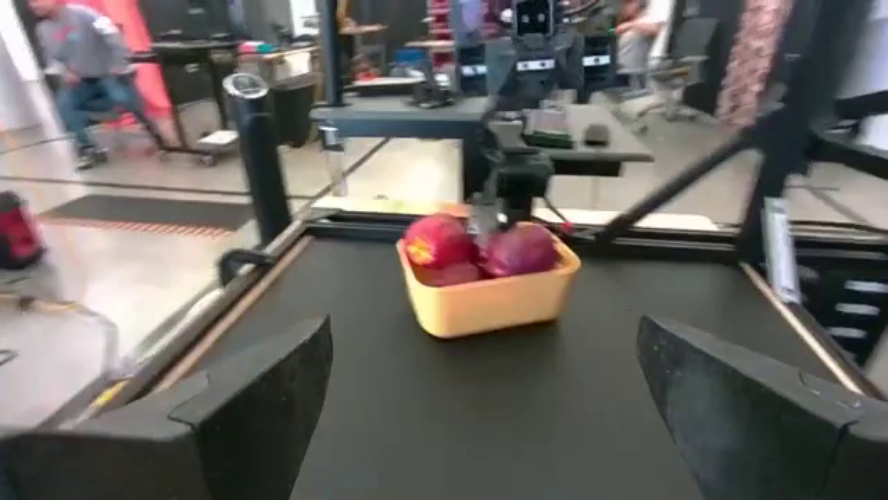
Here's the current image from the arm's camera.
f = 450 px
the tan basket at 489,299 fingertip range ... 40.8 centimeters
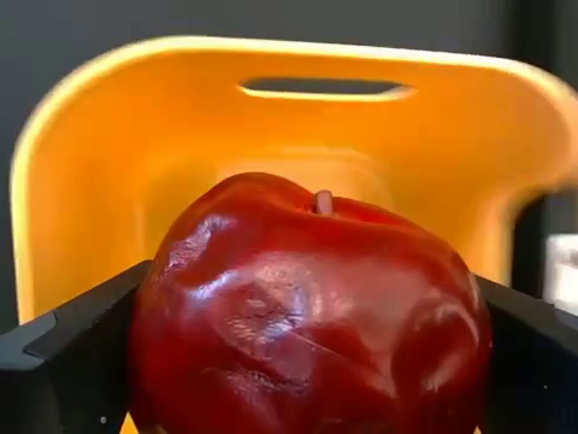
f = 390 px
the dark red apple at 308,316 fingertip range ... 4.9 centimeters
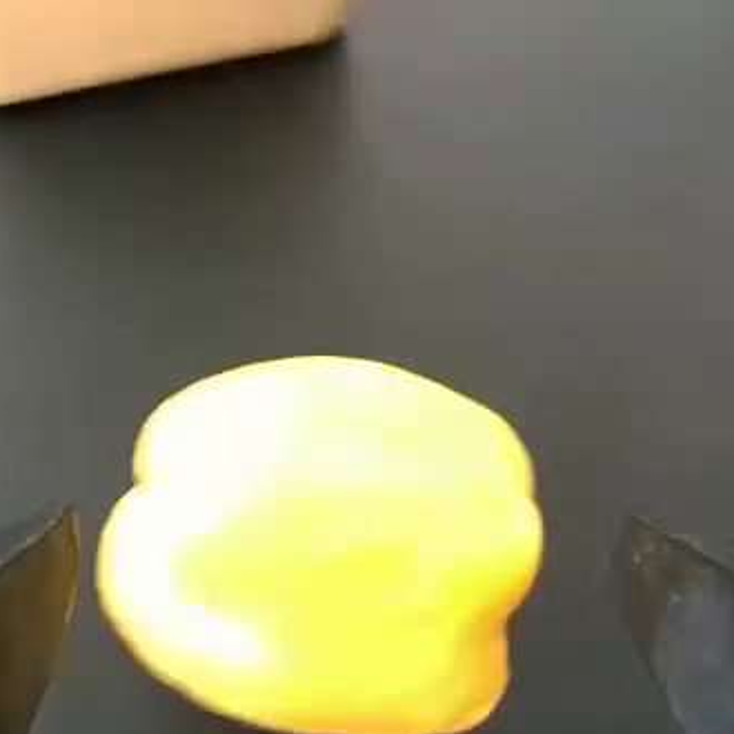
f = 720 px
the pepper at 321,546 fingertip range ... 0.5 centimeters
